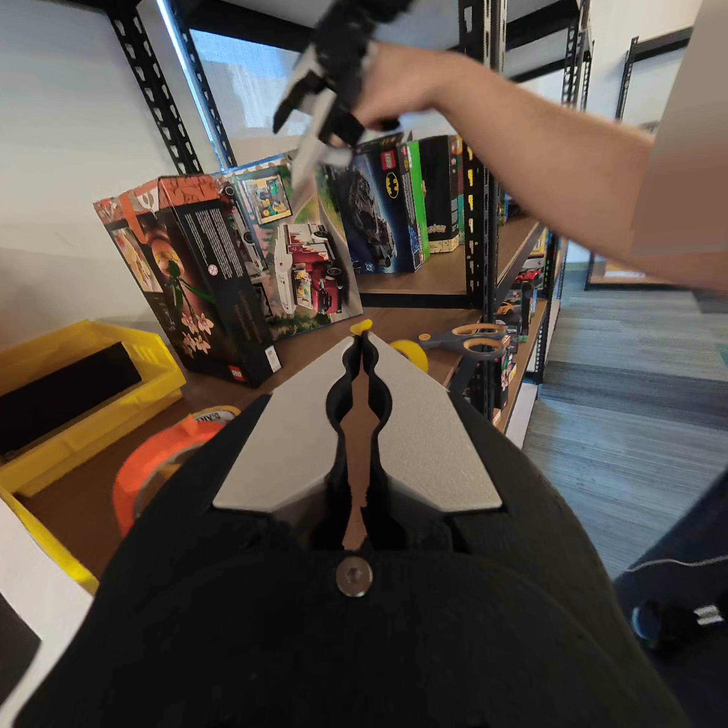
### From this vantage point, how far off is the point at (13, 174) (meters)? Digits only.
0.467

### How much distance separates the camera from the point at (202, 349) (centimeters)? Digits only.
45.2

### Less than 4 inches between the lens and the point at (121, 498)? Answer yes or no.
No

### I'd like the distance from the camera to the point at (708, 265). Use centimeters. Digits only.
24.3

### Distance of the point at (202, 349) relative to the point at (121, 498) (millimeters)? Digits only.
287

